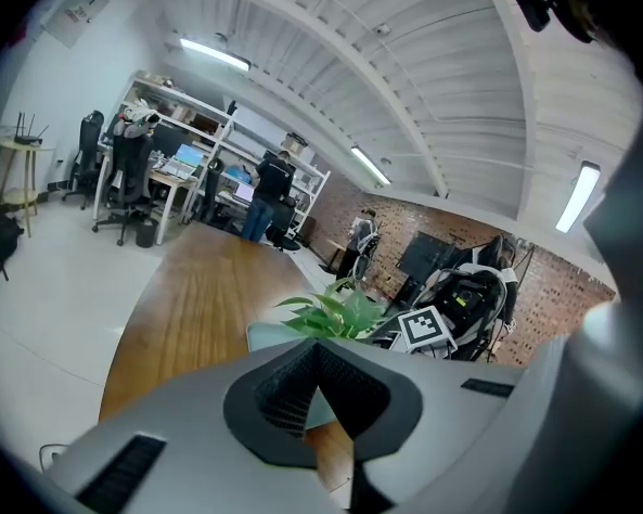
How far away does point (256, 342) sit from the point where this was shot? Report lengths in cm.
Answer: 31.9 centimeters.
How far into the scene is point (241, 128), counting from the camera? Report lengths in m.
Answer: 2.115 meters.
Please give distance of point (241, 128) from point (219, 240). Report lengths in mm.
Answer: 2664 millimeters.
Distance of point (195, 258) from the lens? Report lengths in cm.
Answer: 44.7 centimeters.
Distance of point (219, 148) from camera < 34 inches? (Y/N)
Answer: N.
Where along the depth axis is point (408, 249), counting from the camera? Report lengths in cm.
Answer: 243.0 centimeters.
